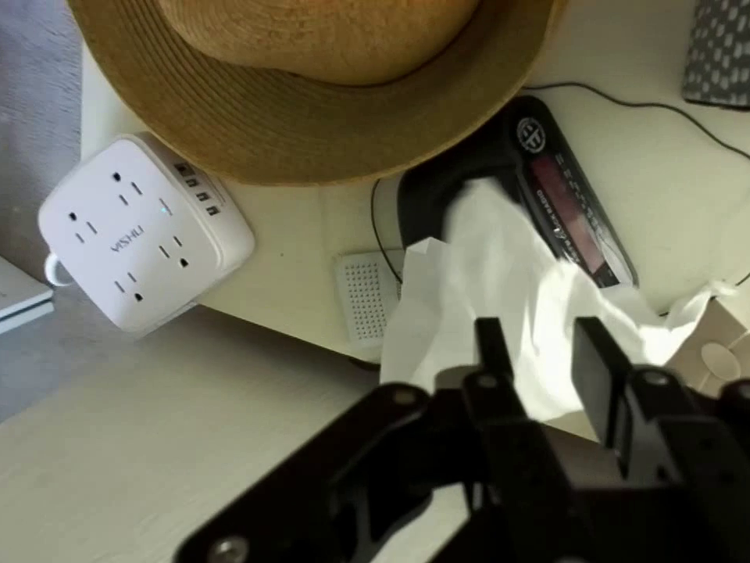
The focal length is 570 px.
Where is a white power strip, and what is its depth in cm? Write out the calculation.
Location: (141, 227)
Edge pixels: (82, 163), (192, 304)
Size in the image = √((192 - 82)² + (304 - 163)²) = 179 px
True size ≈ 10.4 cm
Distance from the camera = focal length × true size / size in the image = 570 × 10.4 / 179 = 33.1 cm
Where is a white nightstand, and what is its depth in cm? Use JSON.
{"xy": [676, 180], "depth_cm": 31.7}
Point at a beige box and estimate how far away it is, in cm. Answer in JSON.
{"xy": [739, 353], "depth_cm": 29.8}
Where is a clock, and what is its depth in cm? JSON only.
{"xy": [472, 171], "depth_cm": 29.1}
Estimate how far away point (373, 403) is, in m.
0.119
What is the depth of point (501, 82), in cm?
25.9
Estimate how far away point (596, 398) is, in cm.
14.6
